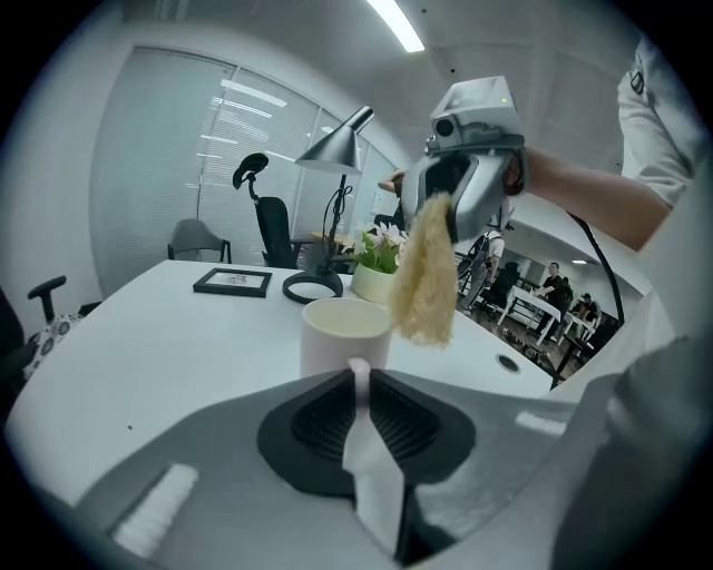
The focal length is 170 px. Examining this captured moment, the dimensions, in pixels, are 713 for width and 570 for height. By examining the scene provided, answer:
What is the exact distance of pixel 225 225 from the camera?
1401 mm

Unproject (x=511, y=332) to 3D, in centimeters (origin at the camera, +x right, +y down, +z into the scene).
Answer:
(252.5, 76.6, 214.2)

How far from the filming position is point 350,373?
10.2 cm

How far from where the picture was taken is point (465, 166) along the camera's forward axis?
119 millimetres

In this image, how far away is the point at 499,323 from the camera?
251.0cm

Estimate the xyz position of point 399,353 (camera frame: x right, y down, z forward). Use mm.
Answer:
(67, 110, 258)

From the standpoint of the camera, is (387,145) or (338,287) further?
(387,145)

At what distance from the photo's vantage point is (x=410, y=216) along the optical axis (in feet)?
0.377

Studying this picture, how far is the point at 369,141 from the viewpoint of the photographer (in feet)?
7.486

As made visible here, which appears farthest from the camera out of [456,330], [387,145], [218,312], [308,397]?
[387,145]

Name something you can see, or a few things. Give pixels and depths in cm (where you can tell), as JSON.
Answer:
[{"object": "cup", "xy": [345, 331]}, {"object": "handle", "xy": [358, 376], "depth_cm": 10.4}]

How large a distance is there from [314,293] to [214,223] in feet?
5.670

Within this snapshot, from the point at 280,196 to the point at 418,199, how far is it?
2128 mm

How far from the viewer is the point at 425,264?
9.8 cm

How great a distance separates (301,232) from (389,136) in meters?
2.504

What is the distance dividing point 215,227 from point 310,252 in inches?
47.09

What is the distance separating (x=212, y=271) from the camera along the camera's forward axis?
327 mm
